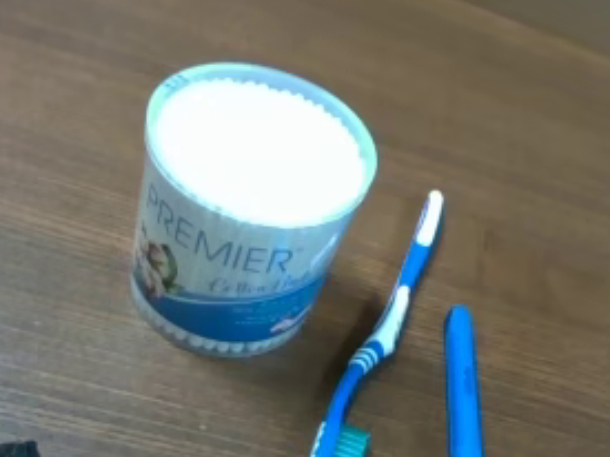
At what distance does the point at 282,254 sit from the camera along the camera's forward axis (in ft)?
0.787

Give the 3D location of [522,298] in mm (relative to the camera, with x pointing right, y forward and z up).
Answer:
(108, 345, -34)

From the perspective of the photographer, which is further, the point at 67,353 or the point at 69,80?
the point at 69,80

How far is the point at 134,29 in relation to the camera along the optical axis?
1.383ft

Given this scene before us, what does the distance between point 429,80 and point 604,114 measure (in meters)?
0.144

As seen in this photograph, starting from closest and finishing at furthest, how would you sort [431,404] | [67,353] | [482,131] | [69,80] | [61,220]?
[67,353]
[431,404]
[61,220]
[69,80]
[482,131]

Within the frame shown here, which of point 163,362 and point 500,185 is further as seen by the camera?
point 500,185

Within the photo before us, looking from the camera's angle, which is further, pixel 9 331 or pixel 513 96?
pixel 513 96

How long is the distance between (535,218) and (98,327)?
241 millimetres

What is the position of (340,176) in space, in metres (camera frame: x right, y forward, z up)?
(0.013, 0.252, 0.018)

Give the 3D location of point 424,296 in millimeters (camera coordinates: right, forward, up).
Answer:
(56, 330, -31)

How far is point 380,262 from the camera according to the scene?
338 millimetres

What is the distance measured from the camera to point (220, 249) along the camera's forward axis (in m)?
0.238

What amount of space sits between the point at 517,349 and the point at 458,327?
0.038 metres

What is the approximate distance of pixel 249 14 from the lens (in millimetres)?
470

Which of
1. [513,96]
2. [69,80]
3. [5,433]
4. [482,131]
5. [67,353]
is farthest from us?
[513,96]

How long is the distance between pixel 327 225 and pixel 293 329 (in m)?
0.066

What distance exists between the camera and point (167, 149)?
9.17 inches

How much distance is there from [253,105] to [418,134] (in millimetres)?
184

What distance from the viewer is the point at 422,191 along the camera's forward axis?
1.268 feet

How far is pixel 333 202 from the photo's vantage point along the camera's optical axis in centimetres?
24.2

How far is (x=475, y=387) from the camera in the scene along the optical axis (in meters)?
0.283
